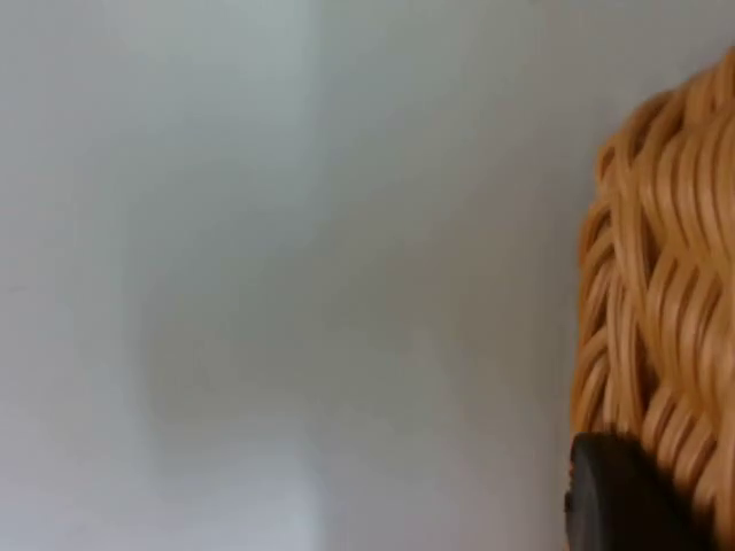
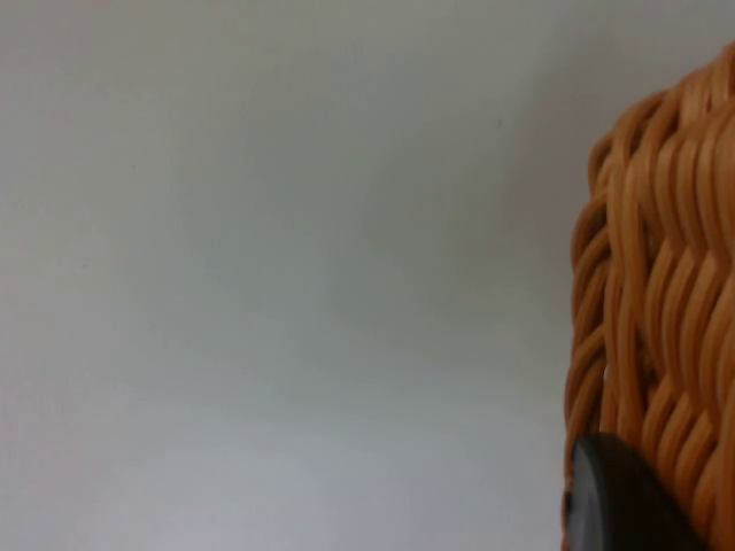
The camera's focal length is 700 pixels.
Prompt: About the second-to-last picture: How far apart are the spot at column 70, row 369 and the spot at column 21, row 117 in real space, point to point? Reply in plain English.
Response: Roughly 1.6 inches.

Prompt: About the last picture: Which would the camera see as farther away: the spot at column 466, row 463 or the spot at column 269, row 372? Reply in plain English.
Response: The more distant is the spot at column 466, row 463.

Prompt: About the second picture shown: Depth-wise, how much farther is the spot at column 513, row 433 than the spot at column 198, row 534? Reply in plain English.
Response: The spot at column 513, row 433 sits 2.1 inches further back.

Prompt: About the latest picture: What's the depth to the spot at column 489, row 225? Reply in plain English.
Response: Maybe 11.7 inches.

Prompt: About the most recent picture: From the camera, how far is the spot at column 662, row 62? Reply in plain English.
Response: Estimated at 12.0 inches.

